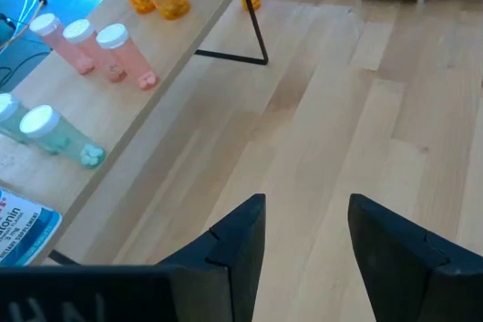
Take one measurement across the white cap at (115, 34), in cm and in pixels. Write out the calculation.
Actual span ≈ 2.6 cm
Edges: (99, 43), (126, 30)
Apparent span = √((126 - 99)² + (43 - 30)²) = 30 px
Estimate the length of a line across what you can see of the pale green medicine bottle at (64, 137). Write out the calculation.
Actual span ≈ 2.5 cm
Edges: (54, 150), (73, 126)
Apparent span = √((73 - 54)² + (150 - 126)²) = 31 px
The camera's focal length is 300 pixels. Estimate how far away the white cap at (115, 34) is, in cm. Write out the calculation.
Distance from the camera = focal length × actual span / apparent span = 300 × 2.6 / 30 = 26.0 cm
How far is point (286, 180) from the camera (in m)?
0.390
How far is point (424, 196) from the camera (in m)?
0.345
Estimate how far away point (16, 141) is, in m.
0.304
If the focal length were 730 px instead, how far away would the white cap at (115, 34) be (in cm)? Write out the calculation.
Distance from the camera = focal length × actual span / apparent span = 730 × 2.6 / 30 = 63.3 cm
